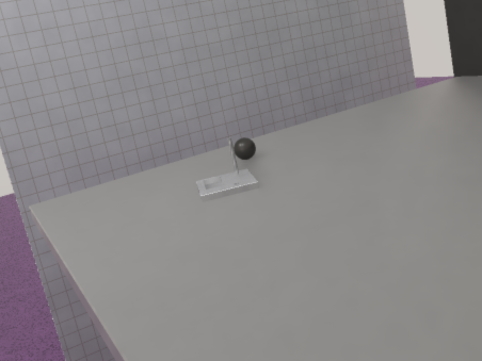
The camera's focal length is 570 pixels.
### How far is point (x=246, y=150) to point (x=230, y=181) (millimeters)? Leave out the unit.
168

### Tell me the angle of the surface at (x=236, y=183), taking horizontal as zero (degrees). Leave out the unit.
3

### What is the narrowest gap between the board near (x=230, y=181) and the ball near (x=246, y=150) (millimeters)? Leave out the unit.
100

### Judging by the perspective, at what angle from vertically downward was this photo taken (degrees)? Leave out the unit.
76

